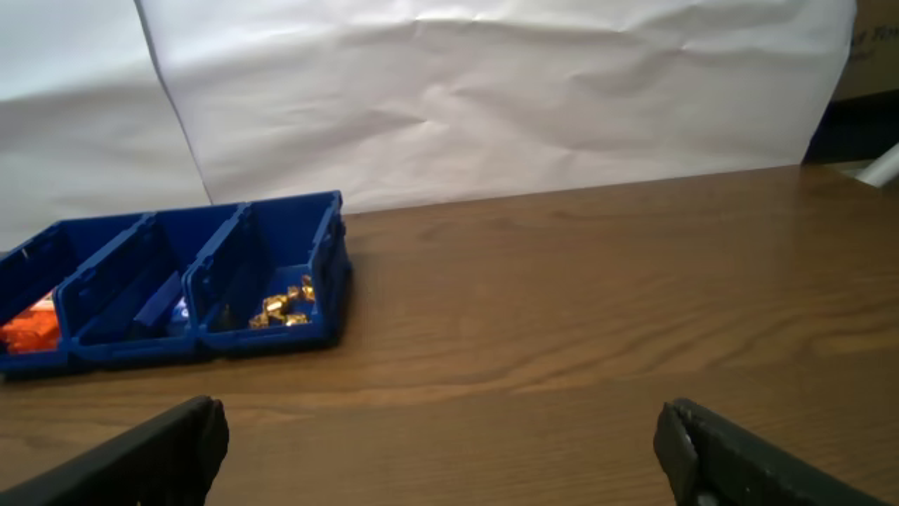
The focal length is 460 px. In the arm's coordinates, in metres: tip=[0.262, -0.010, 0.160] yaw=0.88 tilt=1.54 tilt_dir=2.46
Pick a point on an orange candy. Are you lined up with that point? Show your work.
Orange candy: pixel (25, 333)
Where the gripper would land if lowered straight down: below the image
Offset right in the image ≈ -0.365 m
Offset up in the image ≈ 0.216 m
Image right, in the arm's axes = (cos(yaw), sin(yaw)) = (cos(0.88), sin(0.88)) = (0.637, 0.771)
Image up, in the arm's axes = (-sin(yaw), cos(yaw)) = (-0.771, 0.637)
Move = offset right × image right + offset up × image up = -0.365 × (0.637, 0.771) + 0.216 × (-0.771, 0.637) = (-0.399, -0.144) m
New position = tip + move = (0.262, -0.010) + (-0.399, -0.144) = (-0.137, -0.154) m
Distance to move = √((-0.399)² + (-0.144)²) = 0.424 m
Lined up (within 0.02 m)? 0.424 ≥ 0.02, so no
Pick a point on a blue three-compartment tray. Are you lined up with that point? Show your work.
Blue three-compartment tray: pixel (330, 267)
Where the gripper would land if lowered straight down: below the image
Offset right in the image ≈ -0.119 m
Offset up in the image ≈ 0.266 m
Image right, in the arm's axes = (cos(yaw), sin(yaw)) = (cos(0.88), sin(0.88)) = (0.637, 0.771)
Image up, in the arm's axes = (-sin(yaw), cos(yaw)) = (-0.771, 0.637)
Move = offset right × image right + offset up × image up = -0.119 × (0.637, 0.771) + 0.266 × (-0.771, 0.637) = (-0.281, 0.078) m
New position = tip + move = (0.262, -0.010) + (-0.281, 0.078) = (-0.019, 0.068) m
Distance to move = √((-0.281)² + 0.078²) = 0.292 m
Lined up (within 0.02 m)? 0.292 ≥ 0.02, so no
